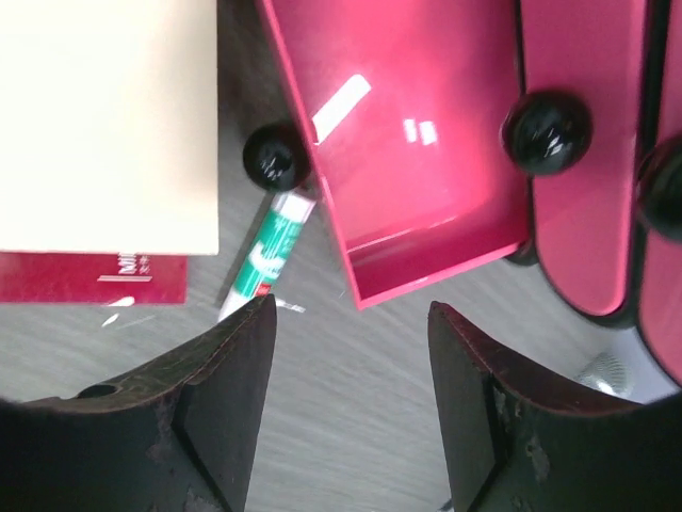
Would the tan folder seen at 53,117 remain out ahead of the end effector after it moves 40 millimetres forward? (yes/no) yes
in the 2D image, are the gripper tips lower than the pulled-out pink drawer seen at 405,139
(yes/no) yes
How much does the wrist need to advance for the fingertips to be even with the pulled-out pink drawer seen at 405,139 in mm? 120 millimetres
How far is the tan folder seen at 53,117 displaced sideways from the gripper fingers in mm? left: 107 millimetres
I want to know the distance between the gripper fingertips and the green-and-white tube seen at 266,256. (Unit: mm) 94 millimetres
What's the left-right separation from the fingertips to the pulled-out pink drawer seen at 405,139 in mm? right: 27 millimetres
